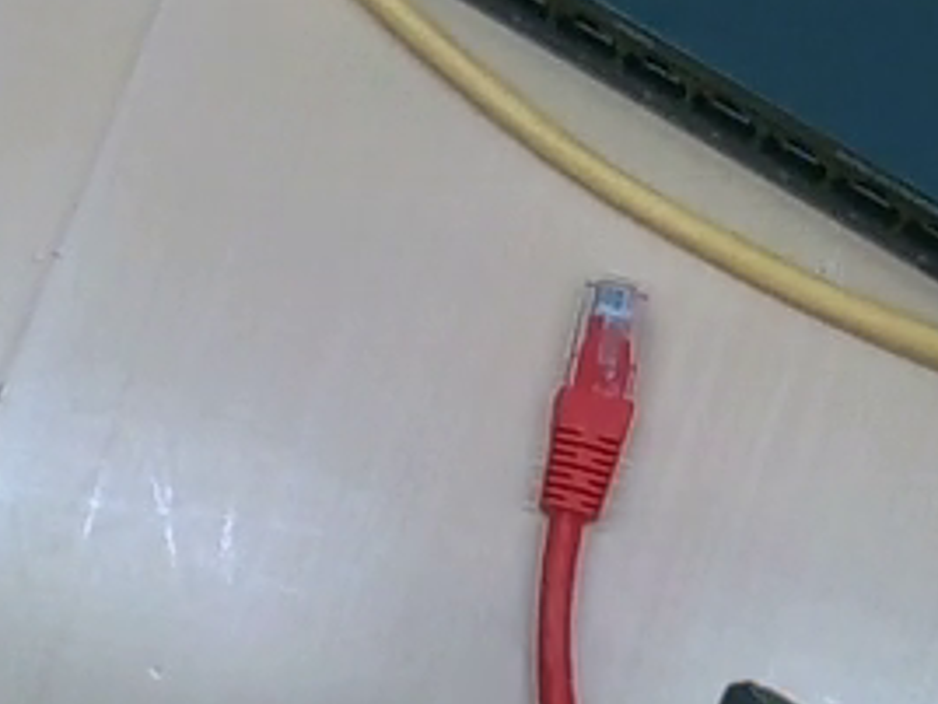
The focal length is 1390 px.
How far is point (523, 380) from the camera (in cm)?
25.4
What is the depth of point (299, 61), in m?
0.27
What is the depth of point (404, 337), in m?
0.26
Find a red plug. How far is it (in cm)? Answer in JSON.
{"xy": [593, 415], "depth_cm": 24.1}
